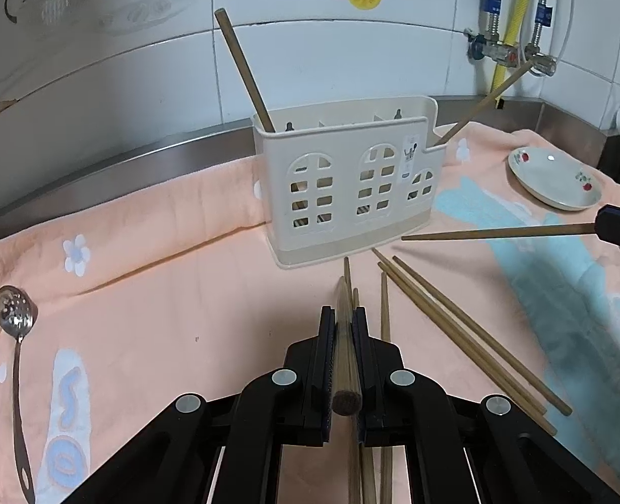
Distance of the surface at <545, 395> relative to the wooden chopstick at <344, 346>? Measure in cm.
22.4 cm

Distance of the cream plastic utensil holder at <349, 192> relative to the surface at <541, 331>? Measure in cm.
23.2 cm

Distance of the surface at <256, 187> relative to the white flowered plate at <555, 180>? Measure in cm.
49.8 cm

Distance of the surface at <309, 418> relative to the surface at <501, 244>? Measure in cm.
34.7 cm

Distance of the surface at <496, 347> relative to the surface at <218, 43>? Measure in cm.
39.2 cm

